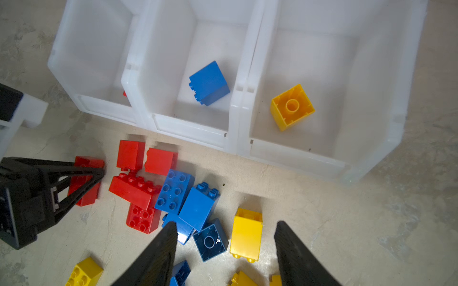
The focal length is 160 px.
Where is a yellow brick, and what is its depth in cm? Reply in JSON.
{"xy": [246, 232], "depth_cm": 17.7}
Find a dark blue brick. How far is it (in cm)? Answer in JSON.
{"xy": [210, 241], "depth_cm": 19.7}
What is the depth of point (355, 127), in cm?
16.2
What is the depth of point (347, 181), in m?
0.159
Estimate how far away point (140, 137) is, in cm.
25.1
